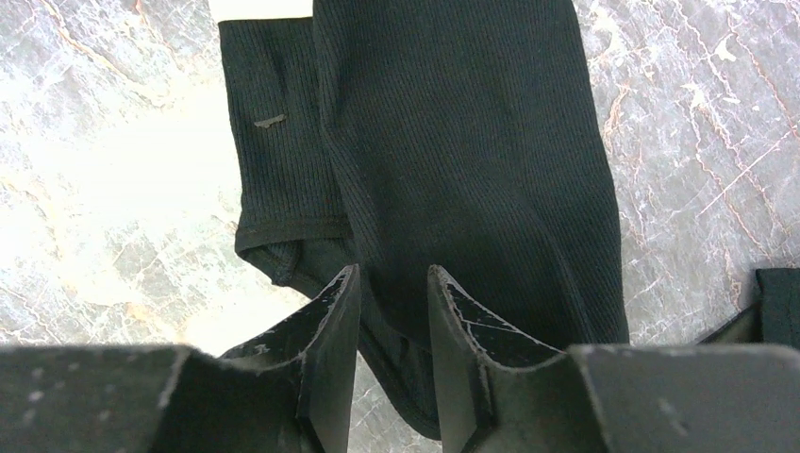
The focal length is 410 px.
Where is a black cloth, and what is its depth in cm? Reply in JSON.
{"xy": [425, 162], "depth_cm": 16.3}
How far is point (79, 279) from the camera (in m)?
0.166
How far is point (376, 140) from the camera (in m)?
0.162
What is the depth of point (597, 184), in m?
0.169
